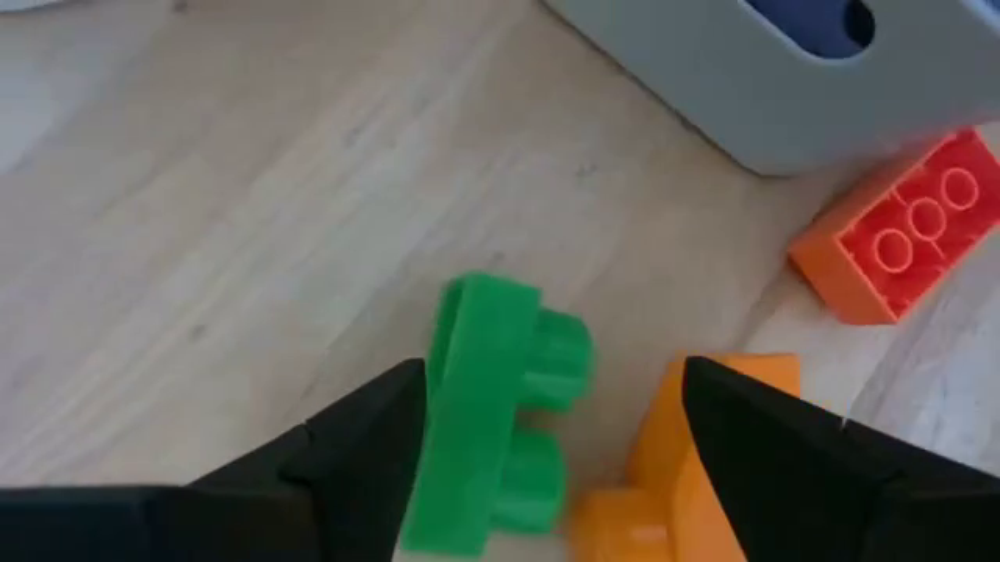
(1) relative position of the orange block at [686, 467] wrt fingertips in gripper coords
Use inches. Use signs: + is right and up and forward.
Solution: [+1.4, -1.2, +0.2]
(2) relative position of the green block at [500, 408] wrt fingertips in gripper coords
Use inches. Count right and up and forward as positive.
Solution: [-0.4, -0.4, +0.2]
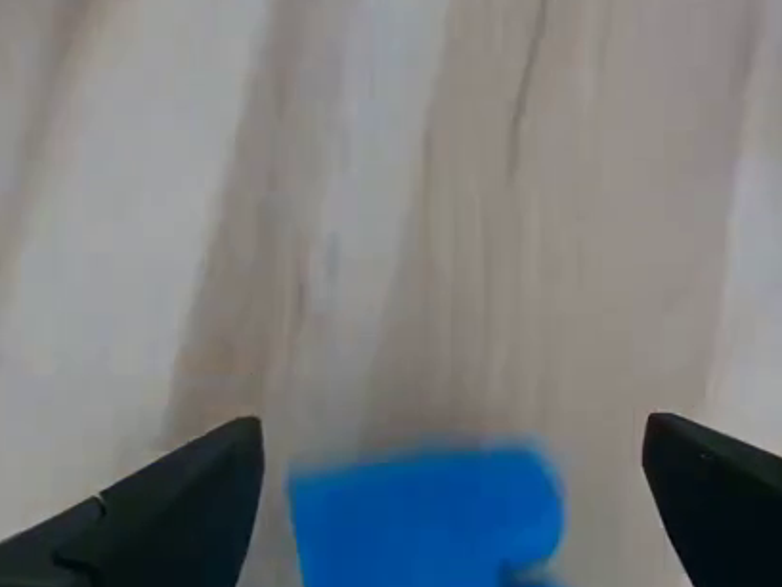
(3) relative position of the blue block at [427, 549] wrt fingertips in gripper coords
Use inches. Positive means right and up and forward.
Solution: [-0.1, -1.2, +0.3]
